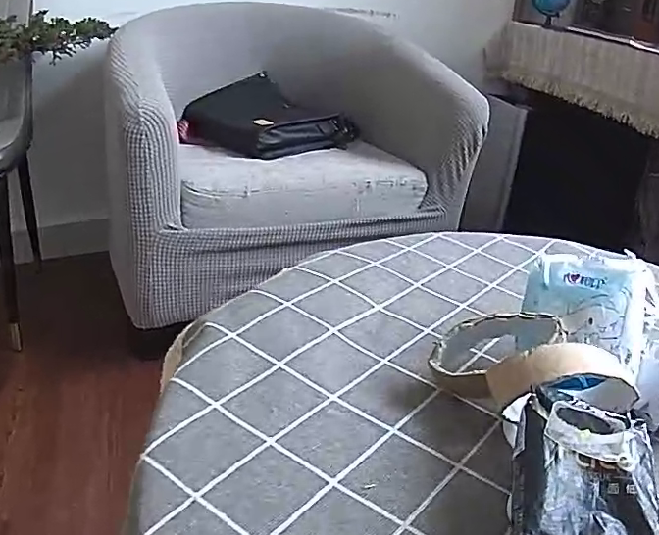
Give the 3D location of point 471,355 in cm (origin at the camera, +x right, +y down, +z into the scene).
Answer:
(6.5, 4.0, 27.0)

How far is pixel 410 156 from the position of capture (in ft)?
4.079

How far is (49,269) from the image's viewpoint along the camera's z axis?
5.029 ft

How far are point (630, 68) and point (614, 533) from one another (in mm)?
1285

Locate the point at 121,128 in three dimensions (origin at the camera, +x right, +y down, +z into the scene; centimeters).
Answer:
(-33.1, -23.2, 90.8)

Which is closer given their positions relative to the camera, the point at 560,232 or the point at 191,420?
the point at 191,420

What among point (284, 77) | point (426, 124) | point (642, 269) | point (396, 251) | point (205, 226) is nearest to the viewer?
point (642, 269)

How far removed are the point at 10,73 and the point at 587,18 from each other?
1.605 metres

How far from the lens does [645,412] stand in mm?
247

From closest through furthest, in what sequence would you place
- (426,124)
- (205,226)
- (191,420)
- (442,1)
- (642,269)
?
1. (191,420)
2. (642,269)
3. (205,226)
4. (426,124)
5. (442,1)

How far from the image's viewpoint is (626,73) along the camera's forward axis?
3.934 ft

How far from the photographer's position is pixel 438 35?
1646 millimetres

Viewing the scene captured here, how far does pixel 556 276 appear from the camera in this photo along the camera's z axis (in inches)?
11.12

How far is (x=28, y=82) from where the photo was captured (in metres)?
1.291

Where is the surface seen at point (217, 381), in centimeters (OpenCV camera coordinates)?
(-5.1, 5.0, 26.5)

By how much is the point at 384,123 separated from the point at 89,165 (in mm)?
793

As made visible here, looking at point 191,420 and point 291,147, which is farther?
point 291,147

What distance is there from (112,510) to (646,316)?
810mm

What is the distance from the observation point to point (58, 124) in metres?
1.457

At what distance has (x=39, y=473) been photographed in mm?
883

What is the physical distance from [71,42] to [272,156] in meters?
0.573

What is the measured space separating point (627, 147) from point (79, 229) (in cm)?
155.8
